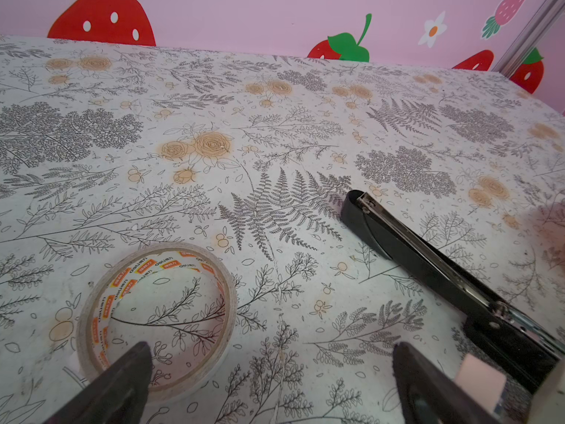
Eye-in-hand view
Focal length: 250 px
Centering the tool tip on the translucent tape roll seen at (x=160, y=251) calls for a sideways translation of 7.9 cm to the left.
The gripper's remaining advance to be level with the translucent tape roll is 8.6 cm.
